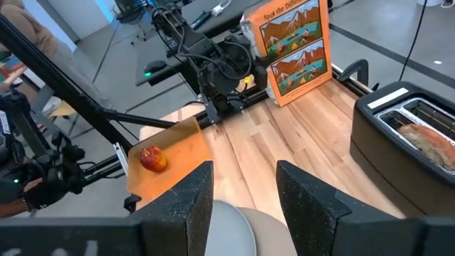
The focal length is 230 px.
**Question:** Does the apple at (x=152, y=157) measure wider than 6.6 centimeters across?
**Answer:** Yes

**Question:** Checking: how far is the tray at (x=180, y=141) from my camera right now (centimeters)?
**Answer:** Around 80.3 centimeters

